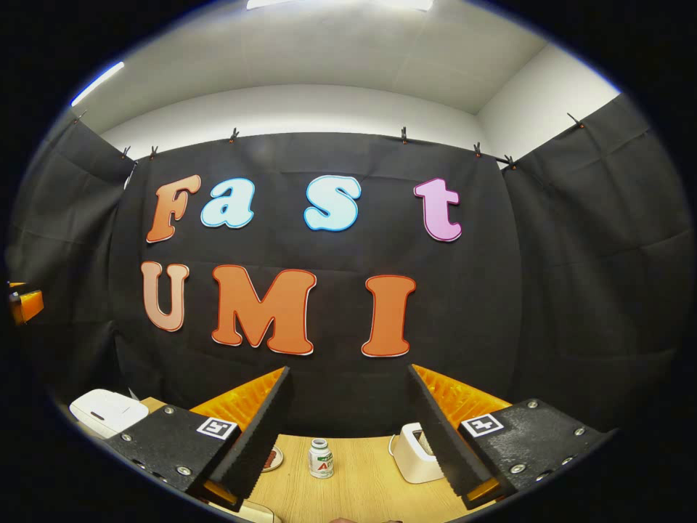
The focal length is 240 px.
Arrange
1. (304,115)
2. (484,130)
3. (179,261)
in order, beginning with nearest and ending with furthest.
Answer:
(179,261)
(304,115)
(484,130)

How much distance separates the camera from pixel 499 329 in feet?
2.369

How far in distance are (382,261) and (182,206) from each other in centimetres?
87.3

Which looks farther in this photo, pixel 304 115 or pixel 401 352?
pixel 304 115

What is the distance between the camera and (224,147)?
862 mm

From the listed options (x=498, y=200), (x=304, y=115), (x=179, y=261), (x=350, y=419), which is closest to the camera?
(x=350, y=419)

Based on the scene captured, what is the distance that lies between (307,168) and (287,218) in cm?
25.5

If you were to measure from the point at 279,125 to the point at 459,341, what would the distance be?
1897 millimetres

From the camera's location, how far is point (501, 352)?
703 millimetres

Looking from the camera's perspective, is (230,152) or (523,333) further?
(230,152)

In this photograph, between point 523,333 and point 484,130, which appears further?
point 484,130

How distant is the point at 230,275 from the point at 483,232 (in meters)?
0.967

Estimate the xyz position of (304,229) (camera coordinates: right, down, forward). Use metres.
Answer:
(-0.149, -0.122, 0.773)

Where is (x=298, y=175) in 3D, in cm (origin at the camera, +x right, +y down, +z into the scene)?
(-19.3, -37.6, 82.7)

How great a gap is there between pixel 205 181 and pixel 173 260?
0.403 meters

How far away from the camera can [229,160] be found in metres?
0.845

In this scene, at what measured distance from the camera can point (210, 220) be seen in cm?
77.9

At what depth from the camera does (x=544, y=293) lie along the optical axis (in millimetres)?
640

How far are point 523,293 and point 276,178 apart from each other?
1121mm

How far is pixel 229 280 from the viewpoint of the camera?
72.5cm

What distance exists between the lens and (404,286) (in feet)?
2.451

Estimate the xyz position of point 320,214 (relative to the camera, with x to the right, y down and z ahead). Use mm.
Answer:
(-96, -184, 786)

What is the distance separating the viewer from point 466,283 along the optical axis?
2.497ft
